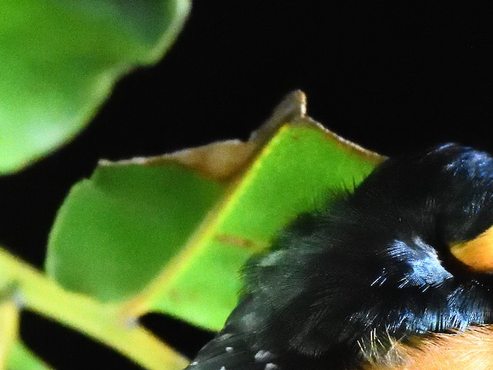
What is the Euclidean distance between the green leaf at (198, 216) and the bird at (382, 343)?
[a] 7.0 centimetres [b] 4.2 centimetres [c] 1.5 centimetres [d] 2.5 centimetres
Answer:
[b]
